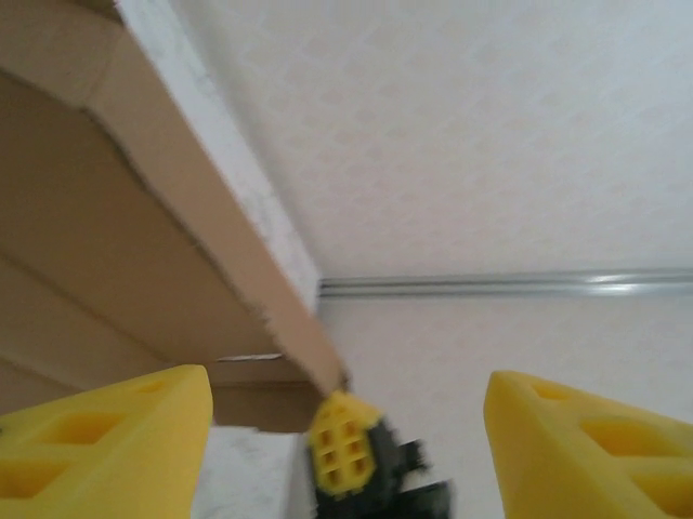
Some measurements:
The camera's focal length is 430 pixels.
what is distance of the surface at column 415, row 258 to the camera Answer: approximately 78.8 centimeters
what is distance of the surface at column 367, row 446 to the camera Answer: approximately 27.0 centimeters
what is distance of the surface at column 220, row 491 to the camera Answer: approximately 46.2 centimeters
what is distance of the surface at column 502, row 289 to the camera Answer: approximately 78.9 centimeters
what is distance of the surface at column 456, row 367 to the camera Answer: approximately 75.1 centimeters
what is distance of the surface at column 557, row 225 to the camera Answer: approximately 65.3 centimeters
